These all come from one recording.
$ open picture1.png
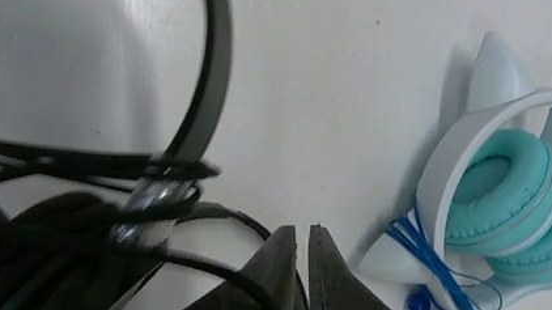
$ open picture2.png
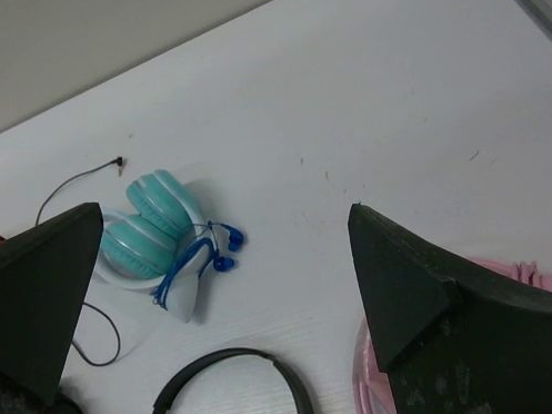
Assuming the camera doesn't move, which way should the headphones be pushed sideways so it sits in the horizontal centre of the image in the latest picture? right
